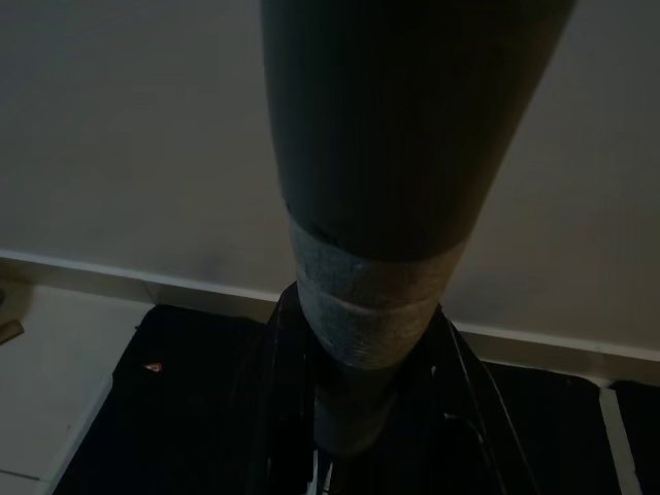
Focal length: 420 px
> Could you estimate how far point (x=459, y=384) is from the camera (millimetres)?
65 millimetres
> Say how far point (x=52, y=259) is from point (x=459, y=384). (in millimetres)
992 millimetres
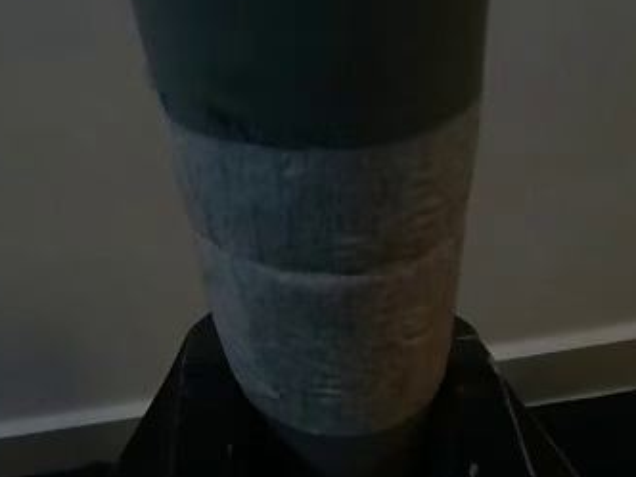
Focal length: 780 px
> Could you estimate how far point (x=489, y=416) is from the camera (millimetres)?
72 millimetres
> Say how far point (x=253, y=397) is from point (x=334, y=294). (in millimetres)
16 millimetres
